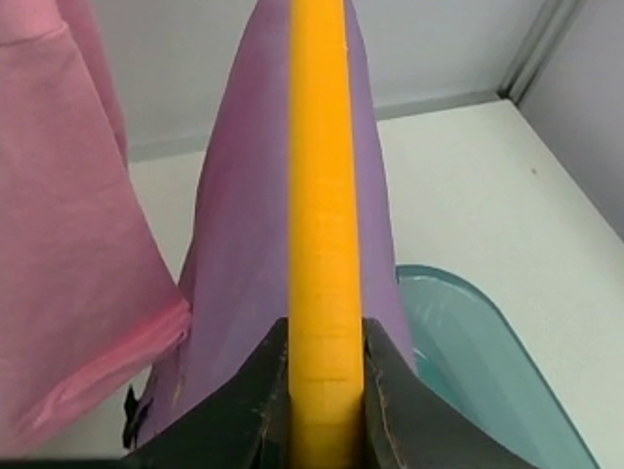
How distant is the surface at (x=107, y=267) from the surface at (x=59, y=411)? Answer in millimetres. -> 70 millimetres
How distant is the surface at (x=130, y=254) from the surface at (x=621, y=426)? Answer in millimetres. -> 590 millimetres
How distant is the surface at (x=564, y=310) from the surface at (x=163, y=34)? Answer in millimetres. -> 490 millimetres
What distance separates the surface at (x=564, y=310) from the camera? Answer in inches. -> 30.1 inches
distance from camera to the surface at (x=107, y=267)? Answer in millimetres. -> 254 millimetres
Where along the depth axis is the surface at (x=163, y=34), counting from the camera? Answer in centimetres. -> 68.6 centimetres
